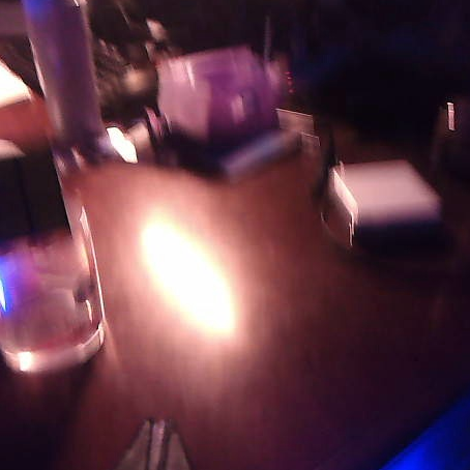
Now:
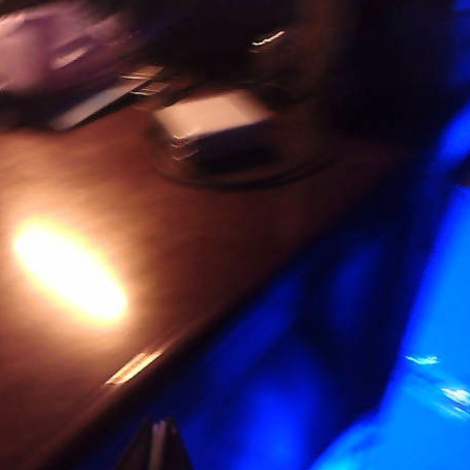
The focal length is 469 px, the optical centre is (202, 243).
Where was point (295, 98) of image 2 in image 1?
out of view
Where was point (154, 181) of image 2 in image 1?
[316, 252]
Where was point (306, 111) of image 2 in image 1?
out of view
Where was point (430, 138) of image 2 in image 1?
out of view
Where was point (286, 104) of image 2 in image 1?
[461, 177]
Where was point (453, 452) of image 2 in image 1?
out of view
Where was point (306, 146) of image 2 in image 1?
out of view
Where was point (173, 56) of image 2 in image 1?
[336, 104]
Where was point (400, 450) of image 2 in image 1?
out of view
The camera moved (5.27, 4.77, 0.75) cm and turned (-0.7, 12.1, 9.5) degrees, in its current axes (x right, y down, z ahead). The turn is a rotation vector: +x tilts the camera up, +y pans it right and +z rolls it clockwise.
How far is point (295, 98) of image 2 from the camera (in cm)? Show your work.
In image 1: out of view, so can't triangulate
Depth by eye ≈ 51.7 cm
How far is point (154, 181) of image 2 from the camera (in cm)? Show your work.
In image 1: (316, 252)
Lens distortion: small
Without the rotation = (316, 252) rotated by (0.7, -12.1, -9.5) degrees = (215, 236)
Parallax in x = 215 − 154 = 61 px
Pixels from centre = 215 − 202 = 13 px
Depth = (focal length × move right − pixels from centre × move ahead) / parallax = (469 × 5.27 − 13 × 0.75) / 61 = (2471.63 − 9.75) / 61 = 2461.88 / 61 = 40.4 cm
